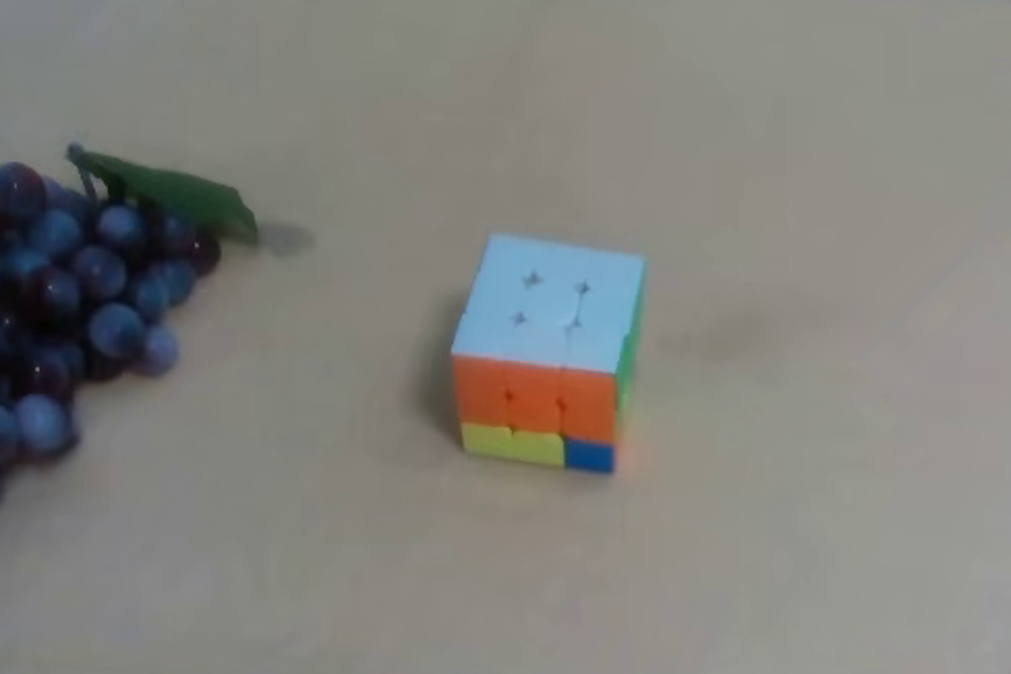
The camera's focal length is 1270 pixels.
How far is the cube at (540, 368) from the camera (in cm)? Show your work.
True size ≈ 7.3 cm
Edge pixels: (526, 460), (561, 243)
Size in the image = √((561 − 526)² + (460 − 243)²) = 220 px
Depth = focal length × true size ÷ size in the image = 1270 × 7.3 ÷ 220 = 42.1 cm
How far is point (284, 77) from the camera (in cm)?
55.2
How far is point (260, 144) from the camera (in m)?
0.529
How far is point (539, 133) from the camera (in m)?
0.528
